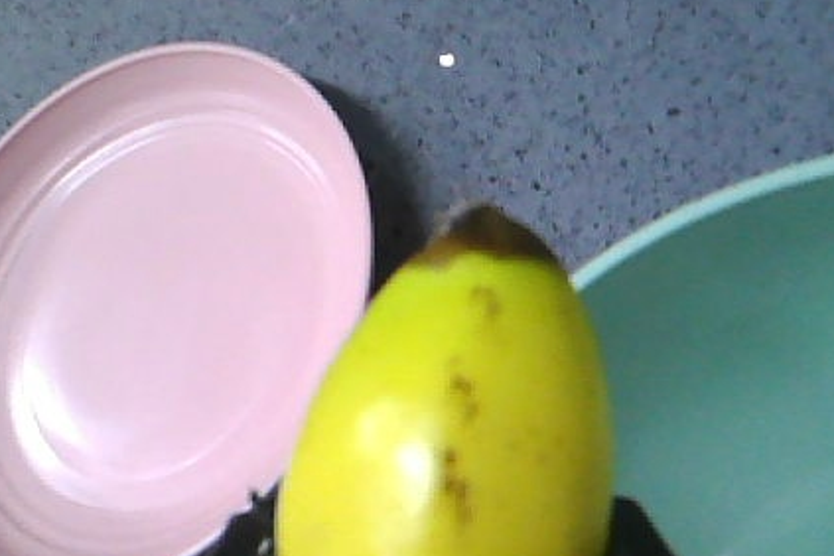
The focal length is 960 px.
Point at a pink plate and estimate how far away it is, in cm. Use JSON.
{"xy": [139, 292], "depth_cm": 36.1}
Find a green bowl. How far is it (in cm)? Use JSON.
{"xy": [809, 328], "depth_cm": 20.7}
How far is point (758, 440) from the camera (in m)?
0.225
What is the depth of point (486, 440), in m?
0.089
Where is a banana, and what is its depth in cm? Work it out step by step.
Position in the image: (446, 499)
Endpoints: (278, 500), (609, 519)
Size in the image = √((609 - 278)² + (519 - 500)²) = 332 px
True size ≈ 3.3 cm
Distance = focal length · true size / size in the image = 960 · 3.3 / 332 = 9.5 cm
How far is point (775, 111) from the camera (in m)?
0.291
